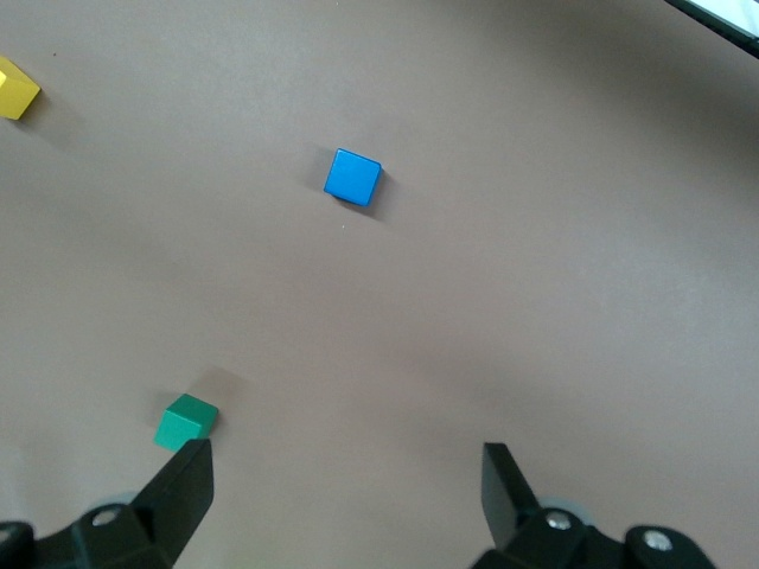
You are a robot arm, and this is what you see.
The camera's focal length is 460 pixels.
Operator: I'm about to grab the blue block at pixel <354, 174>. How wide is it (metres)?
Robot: 0.051
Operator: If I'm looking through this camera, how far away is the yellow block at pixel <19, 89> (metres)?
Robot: 0.513
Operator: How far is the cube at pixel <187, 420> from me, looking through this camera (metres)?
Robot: 0.532
